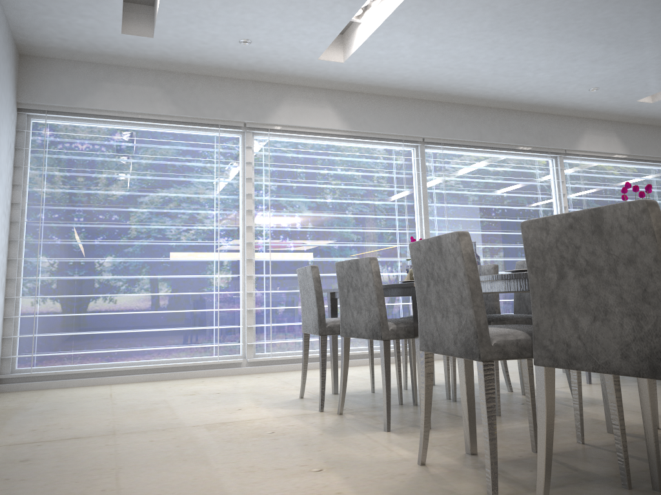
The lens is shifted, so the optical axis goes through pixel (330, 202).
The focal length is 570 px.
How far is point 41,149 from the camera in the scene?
4477 mm

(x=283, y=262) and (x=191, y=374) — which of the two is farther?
(x=283, y=262)

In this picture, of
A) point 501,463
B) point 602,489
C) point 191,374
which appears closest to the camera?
point 602,489

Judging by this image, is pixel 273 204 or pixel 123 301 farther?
pixel 273 204

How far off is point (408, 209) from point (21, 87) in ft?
11.4

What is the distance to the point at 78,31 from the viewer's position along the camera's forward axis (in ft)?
13.3

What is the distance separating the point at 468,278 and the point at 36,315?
366 cm

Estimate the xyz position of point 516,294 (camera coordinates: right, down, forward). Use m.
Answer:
(1.07, 0.53, 3.28)

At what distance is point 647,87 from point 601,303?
5008 mm

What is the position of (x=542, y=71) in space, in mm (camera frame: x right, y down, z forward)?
(1865, -1157, 5018)

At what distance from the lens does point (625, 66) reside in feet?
16.3

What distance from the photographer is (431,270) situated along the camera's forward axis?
1.88m

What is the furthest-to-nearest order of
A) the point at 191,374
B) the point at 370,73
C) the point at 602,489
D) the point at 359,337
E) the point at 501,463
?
the point at 370,73, the point at 191,374, the point at 359,337, the point at 501,463, the point at 602,489

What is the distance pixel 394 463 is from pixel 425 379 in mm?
314

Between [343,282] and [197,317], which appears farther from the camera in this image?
[197,317]

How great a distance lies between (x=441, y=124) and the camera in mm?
5673

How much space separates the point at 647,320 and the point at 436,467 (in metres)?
1.00

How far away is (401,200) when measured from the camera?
5.55m

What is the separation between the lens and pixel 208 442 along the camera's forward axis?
236 centimetres

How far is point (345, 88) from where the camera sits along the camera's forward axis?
529 centimetres

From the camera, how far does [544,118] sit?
243 inches

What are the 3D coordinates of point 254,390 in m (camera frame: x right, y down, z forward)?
(-0.50, 1.23, 3.73)

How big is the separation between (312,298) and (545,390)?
5.96 feet
